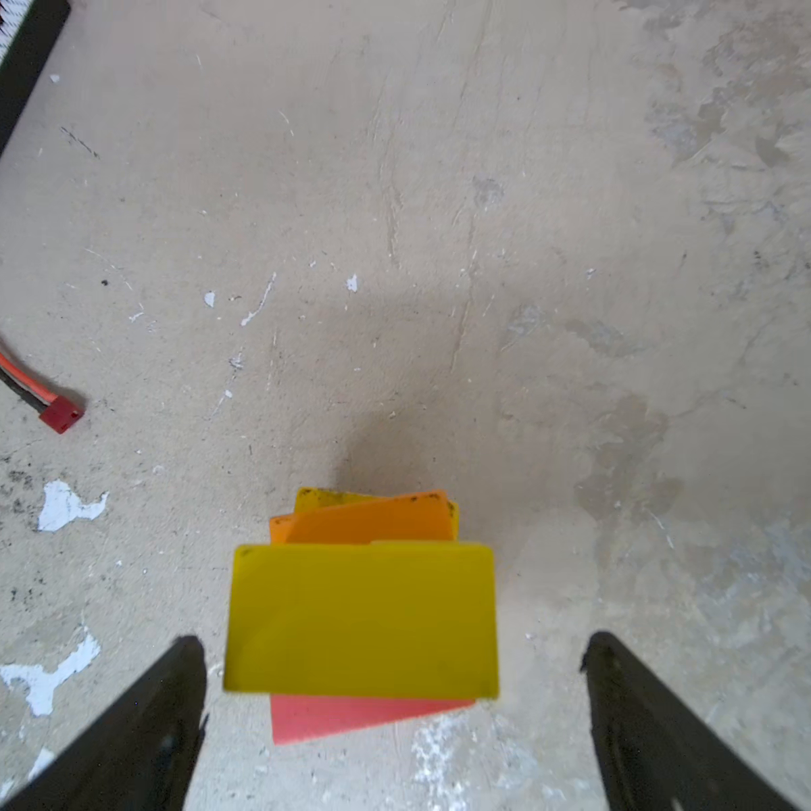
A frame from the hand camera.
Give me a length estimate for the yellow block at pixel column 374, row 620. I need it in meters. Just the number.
0.057
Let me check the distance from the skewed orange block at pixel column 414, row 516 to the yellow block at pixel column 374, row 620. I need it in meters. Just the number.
0.051
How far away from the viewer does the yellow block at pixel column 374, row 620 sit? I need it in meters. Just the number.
0.097
